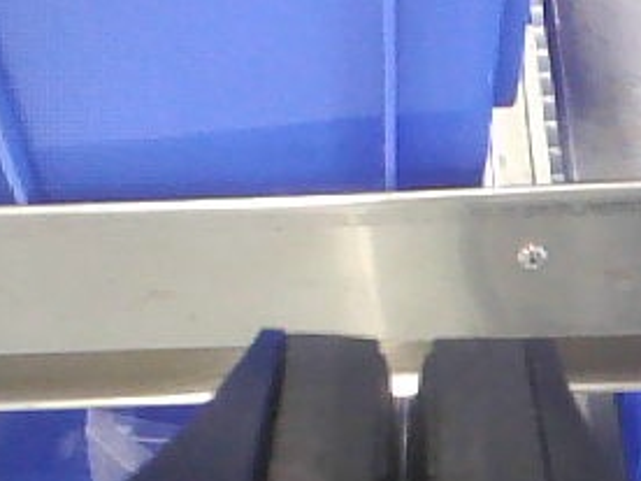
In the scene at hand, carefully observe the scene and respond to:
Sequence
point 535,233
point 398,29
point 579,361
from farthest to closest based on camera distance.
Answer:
point 579,361, point 535,233, point 398,29

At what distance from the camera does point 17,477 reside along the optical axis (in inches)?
34.48

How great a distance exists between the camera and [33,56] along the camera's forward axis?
0.276 metres

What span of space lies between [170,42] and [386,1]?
0.175 feet

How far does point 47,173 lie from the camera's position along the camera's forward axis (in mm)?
306

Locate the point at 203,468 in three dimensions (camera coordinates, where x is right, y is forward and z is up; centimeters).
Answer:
(-0.9, 9.5, -1.8)

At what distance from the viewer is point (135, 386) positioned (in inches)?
14.47

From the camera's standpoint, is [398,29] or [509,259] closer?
[398,29]

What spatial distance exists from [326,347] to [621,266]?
0.675ft

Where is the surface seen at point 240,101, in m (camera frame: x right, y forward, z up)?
(-0.020, 0.287, 0.035)

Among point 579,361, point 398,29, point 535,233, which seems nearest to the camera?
point 398,29

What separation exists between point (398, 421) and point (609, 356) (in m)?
0.260

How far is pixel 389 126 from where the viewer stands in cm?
28.5

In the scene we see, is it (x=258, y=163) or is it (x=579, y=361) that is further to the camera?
(x=579, y=361)

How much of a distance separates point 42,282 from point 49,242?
0.016 m

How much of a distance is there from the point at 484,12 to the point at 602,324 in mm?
110

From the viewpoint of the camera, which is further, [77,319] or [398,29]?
[77,319]

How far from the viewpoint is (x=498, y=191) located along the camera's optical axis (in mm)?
294

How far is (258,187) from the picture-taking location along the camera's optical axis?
309mm

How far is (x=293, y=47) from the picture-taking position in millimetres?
273

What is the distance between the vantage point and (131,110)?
0.948 ft

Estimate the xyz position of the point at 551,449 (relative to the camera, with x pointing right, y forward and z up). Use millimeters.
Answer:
(20, 101, -18)

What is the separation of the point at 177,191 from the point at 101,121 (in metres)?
0.031
